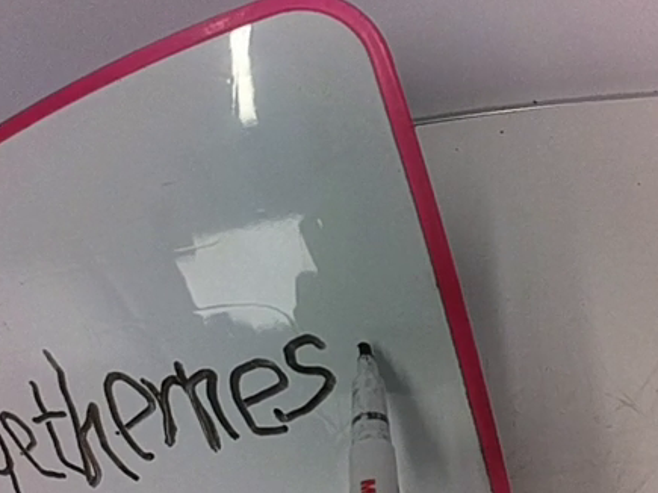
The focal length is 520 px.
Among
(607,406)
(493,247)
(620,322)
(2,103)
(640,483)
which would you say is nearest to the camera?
(640,483)

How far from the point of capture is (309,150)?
0.139 metres

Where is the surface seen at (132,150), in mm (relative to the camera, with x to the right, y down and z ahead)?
(-58, -28, 144)

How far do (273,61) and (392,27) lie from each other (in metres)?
0.383

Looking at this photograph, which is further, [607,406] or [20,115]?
[607,406]

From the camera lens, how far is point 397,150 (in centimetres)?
13.6

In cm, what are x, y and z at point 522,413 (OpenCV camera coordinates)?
(10.9, 9.5, 27.1)

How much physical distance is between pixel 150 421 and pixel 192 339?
3.5 centimetres

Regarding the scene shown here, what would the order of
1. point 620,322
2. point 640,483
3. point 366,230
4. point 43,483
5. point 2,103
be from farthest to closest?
point 2,103, point 620,322, point 640,483, point 43,483, point 366,230

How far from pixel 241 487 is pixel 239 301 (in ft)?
0.209

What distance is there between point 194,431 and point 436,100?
0.453 m

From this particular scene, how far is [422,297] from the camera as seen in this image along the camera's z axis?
0.465ft

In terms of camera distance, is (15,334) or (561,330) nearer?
(15,334)

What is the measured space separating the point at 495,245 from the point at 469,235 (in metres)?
0.023

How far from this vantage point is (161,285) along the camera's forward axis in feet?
0.492

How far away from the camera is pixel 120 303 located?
152 millimetres

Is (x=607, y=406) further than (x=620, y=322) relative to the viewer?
No

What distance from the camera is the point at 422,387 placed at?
145mm

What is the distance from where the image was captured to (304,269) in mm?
144

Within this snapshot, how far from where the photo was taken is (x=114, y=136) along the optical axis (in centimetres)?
14.4

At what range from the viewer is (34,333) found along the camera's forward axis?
0.519ft

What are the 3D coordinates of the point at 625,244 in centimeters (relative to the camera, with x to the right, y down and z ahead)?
(20.5, -0.4, 32.1)

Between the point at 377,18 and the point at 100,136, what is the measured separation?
1.283ft
